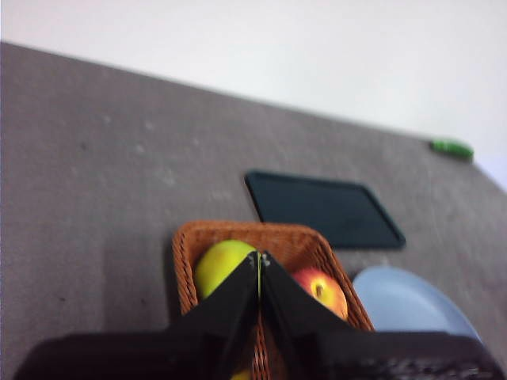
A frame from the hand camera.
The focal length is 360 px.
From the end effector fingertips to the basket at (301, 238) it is 32.6 cm.
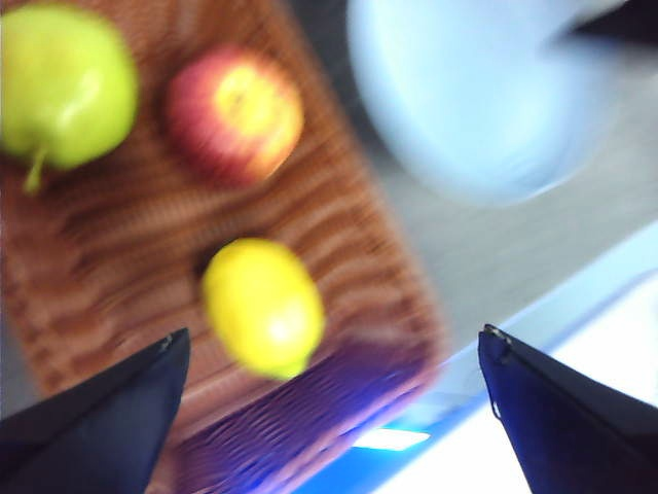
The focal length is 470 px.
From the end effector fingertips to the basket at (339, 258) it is 17.6 cm.
